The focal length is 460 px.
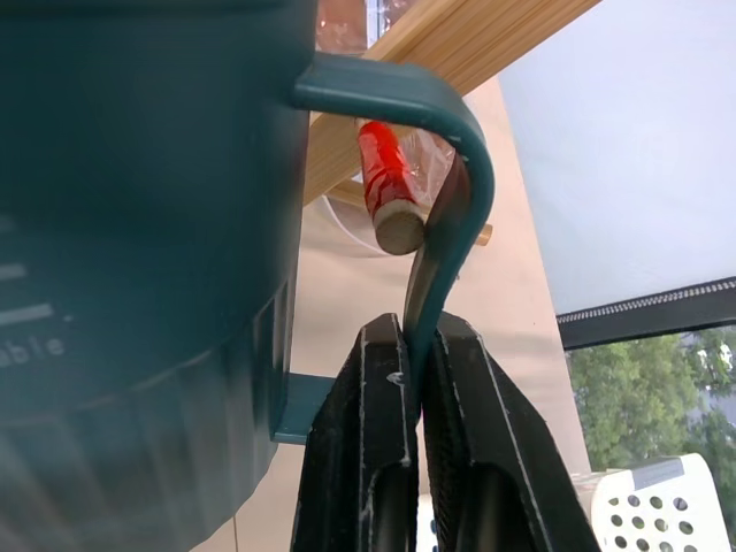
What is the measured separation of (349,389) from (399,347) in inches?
0.47

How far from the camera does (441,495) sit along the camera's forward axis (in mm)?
69

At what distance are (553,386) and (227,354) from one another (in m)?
0.463

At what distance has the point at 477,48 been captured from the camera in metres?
0.120

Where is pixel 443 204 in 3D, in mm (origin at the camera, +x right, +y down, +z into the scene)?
(13, -11, 72)

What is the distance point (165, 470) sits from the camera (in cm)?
8.4

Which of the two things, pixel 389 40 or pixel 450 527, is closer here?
pixel 450 527

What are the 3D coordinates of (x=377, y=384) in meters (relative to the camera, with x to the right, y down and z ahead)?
(0.002, 0.017, 0.069)

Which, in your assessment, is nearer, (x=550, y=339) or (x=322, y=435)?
(x=322, y=435)

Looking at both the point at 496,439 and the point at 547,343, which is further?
the point at 547,343

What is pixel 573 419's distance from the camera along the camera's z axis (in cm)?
47.2

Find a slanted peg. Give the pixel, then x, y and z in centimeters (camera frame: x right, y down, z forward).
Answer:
[386,196], at (0.4, -1.4, 8.1)

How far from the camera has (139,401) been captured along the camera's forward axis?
0.068 meters

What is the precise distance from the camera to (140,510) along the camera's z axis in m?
0.089

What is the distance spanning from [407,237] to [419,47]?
0.236ft

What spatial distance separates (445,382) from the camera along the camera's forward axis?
0.070 metres

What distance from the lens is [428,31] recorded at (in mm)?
115
